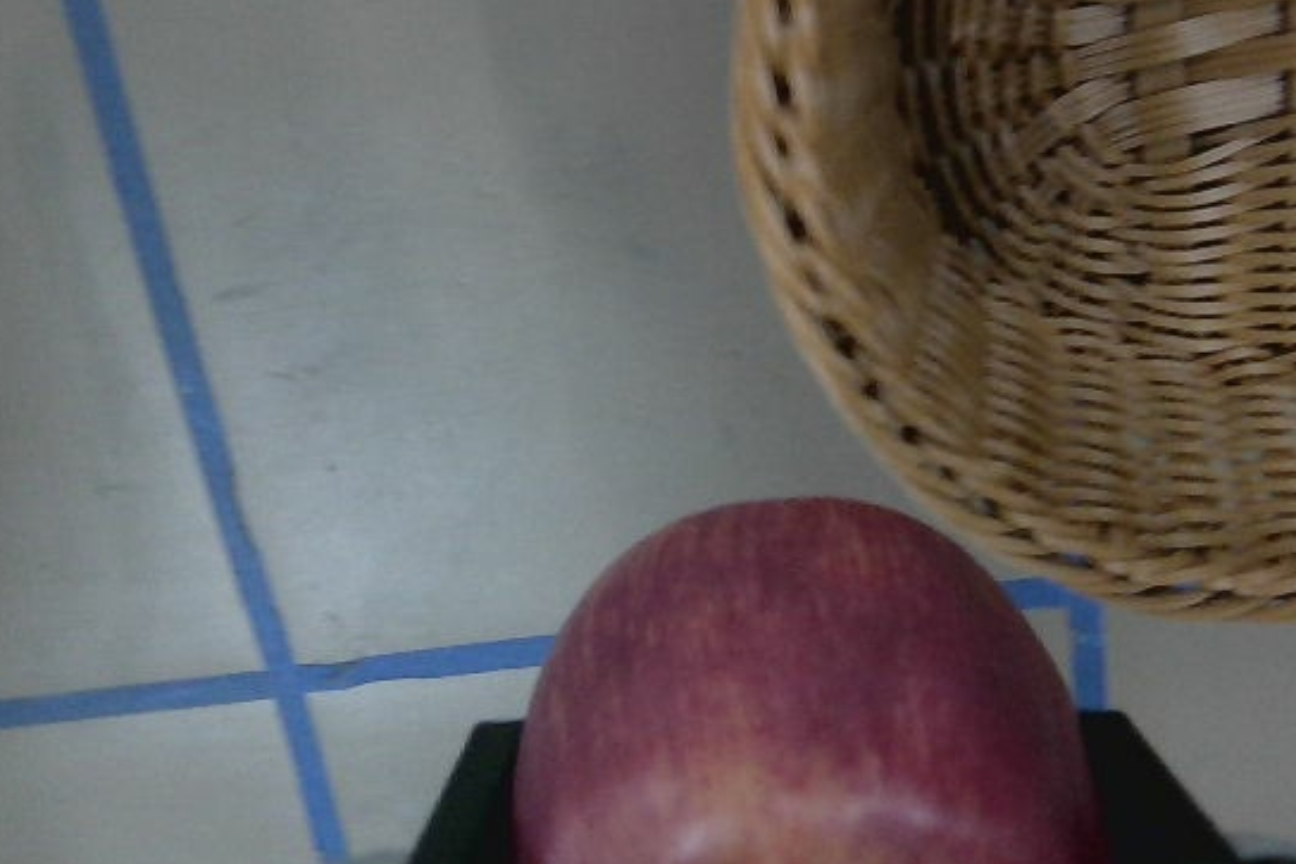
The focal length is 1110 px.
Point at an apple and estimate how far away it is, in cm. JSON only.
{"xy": [799, 729], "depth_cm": 12.0}
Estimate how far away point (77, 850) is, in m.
0.36
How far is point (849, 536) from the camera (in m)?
0.15
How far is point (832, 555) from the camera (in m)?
0.14
